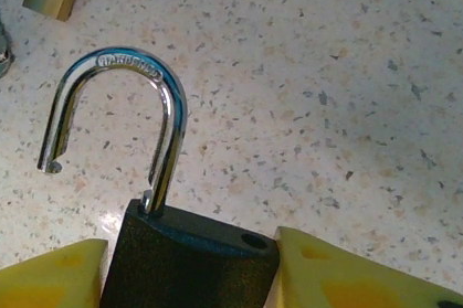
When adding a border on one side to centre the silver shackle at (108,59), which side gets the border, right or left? left
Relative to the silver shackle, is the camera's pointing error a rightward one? yes
